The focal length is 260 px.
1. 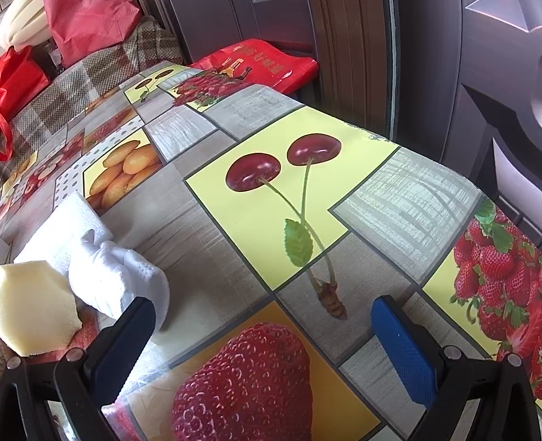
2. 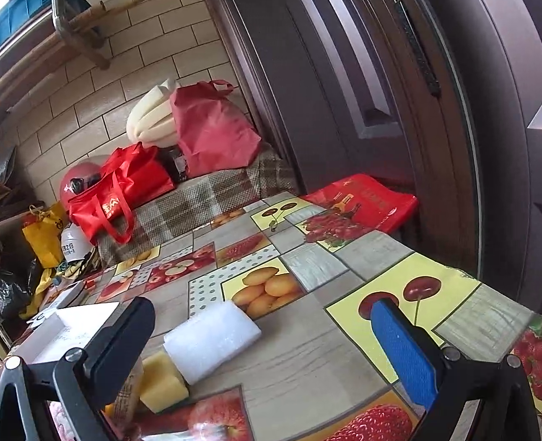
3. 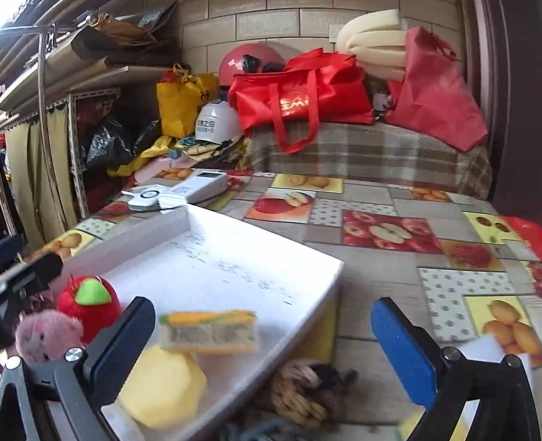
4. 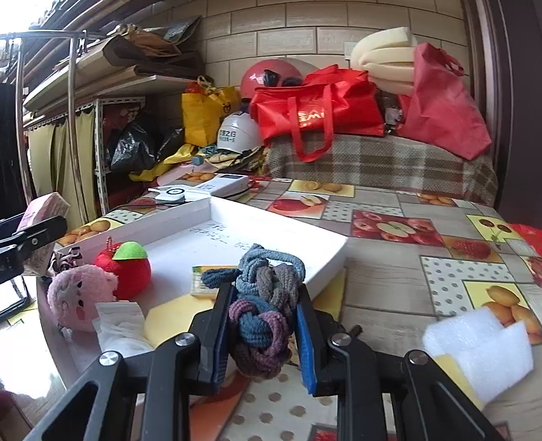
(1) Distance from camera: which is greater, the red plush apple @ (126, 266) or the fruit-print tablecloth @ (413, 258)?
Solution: The fruit-print tablecloth
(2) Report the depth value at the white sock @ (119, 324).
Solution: 16.5 centimeters
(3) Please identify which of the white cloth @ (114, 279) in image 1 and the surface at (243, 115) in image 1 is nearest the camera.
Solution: The white cloth @ (114, 279) in image 1
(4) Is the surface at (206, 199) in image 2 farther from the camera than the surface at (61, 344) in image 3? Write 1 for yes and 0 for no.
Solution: 1
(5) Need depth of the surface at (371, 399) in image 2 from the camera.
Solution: 13.9 centimeters
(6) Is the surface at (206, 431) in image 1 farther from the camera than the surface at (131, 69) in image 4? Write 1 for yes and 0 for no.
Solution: 0
